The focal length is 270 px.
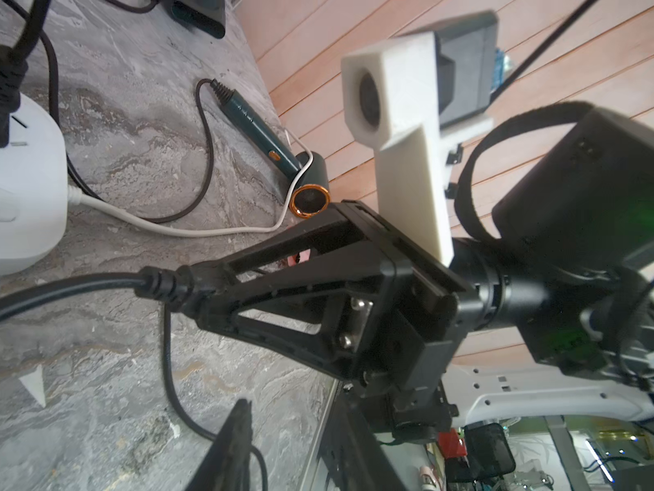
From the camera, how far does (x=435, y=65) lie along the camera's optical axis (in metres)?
0.093

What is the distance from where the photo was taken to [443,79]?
0.095m

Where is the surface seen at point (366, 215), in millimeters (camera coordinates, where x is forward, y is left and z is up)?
(147, -19, 15)

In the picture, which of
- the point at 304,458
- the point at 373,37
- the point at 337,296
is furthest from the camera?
the point at 373,37

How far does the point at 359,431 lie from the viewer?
0.245 feet

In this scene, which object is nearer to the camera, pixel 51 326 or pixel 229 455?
pixel 229 455

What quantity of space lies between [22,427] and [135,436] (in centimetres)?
6.0

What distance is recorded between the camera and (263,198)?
415 mm

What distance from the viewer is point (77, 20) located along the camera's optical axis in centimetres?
21.9

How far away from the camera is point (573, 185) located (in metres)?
0.137

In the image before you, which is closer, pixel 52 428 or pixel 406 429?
pixel 52 428

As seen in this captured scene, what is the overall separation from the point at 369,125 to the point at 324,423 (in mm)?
370

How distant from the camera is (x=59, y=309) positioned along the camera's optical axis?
14.4 centimetres

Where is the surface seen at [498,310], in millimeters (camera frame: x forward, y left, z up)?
(162, -92, -33)

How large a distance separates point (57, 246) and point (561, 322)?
0.303m

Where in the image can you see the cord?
(95, 282)

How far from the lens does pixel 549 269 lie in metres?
0.151

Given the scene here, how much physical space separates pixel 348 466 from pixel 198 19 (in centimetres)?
46.6
